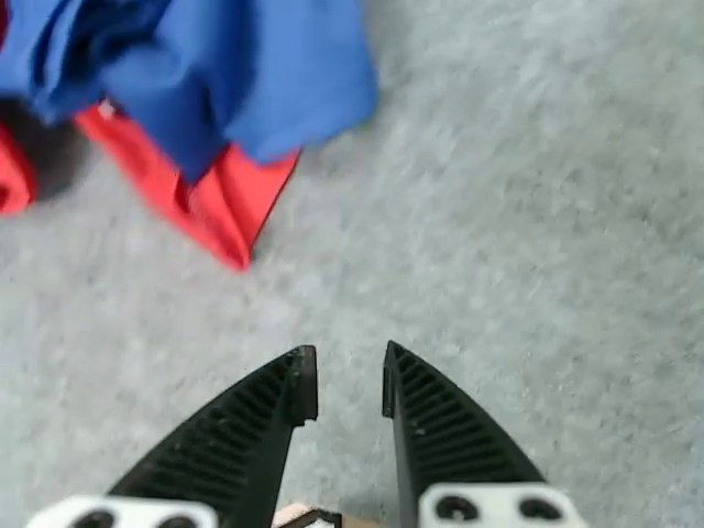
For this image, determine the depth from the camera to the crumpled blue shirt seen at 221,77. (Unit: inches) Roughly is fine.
about 7 in

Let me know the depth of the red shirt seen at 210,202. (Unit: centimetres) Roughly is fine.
about 19 cm

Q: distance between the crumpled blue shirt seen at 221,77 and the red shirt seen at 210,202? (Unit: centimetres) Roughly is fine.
about 5 cm

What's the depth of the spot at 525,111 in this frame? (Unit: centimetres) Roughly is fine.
about 21 cm

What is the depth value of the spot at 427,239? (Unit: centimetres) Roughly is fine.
about 23 cm

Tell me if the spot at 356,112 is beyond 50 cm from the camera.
nope

